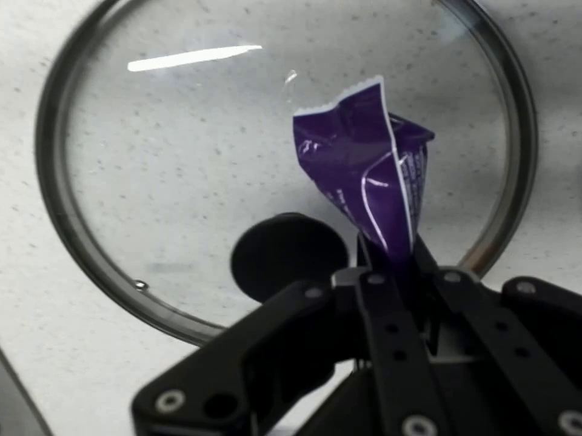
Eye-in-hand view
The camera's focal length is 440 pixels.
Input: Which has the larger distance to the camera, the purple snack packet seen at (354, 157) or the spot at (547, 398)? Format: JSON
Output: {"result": "purple snack packet seen at (354, 157)"}
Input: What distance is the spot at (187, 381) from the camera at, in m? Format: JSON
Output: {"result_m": 0.090}
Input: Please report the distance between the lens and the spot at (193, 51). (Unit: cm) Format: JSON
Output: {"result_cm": 22.1}
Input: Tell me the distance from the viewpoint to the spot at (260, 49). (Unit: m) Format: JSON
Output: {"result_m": 0.220}
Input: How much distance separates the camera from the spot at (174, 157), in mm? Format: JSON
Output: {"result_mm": 255}
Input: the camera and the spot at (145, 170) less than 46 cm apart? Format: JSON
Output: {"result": true}
